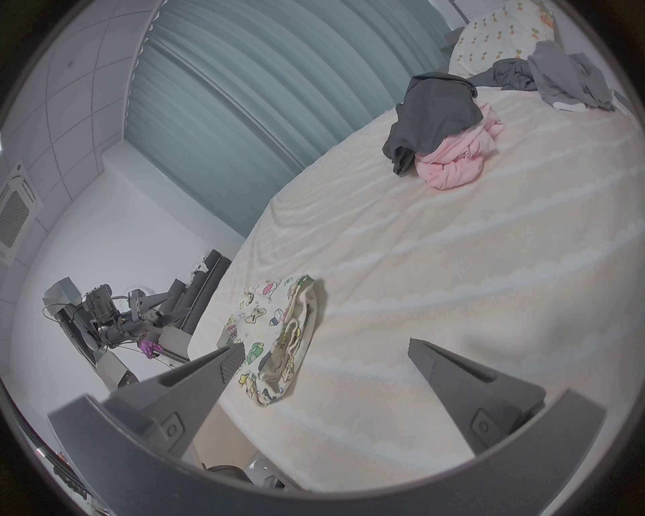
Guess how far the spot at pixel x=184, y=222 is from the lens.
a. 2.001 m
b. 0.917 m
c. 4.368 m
a
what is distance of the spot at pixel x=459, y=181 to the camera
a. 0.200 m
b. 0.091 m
a
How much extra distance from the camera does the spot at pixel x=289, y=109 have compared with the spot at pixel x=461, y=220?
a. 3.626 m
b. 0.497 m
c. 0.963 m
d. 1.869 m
c
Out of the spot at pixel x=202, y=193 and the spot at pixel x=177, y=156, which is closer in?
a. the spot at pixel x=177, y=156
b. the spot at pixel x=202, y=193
a
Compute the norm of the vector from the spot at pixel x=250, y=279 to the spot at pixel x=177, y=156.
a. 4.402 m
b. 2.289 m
b
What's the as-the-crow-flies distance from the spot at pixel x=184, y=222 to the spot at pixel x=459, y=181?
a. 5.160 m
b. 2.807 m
b
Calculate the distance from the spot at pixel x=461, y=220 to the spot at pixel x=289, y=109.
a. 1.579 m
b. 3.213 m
a
